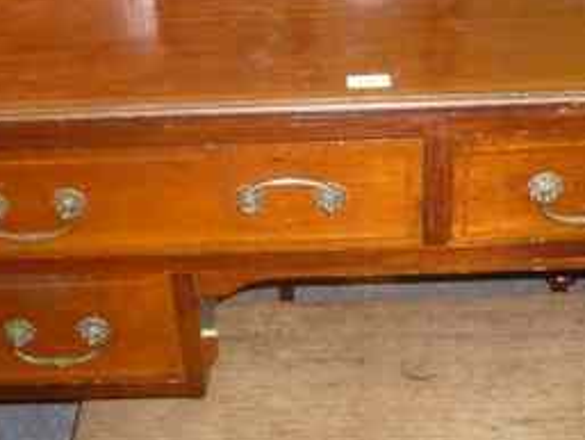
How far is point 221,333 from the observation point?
2027mm

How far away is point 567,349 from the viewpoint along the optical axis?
1928 millimetres

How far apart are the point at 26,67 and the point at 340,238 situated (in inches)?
16.5

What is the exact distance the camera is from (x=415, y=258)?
1.49 m

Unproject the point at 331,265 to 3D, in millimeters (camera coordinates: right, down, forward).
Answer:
(48, 55, 1501)

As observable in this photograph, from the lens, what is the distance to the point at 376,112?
134cm

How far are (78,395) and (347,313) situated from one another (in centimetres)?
56

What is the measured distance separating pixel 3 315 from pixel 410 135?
560 millimetres

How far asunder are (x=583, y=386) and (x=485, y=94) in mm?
693

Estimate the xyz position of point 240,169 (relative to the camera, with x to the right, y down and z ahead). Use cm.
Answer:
(-6, -6, 141)

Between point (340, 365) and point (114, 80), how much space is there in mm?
724

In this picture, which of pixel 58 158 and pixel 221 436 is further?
pixel 221 436

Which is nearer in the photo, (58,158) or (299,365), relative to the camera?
(58,158)

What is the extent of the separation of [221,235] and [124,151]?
0.16 meters

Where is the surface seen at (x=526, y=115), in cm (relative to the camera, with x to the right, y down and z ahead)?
(26, -12, 134)

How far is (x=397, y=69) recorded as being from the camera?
1379 millimetres

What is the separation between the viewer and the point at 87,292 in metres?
1.52

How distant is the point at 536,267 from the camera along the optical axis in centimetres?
150

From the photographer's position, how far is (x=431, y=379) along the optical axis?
190cm

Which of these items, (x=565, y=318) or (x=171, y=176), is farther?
(x=565, y=318)

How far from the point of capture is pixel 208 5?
154 cm
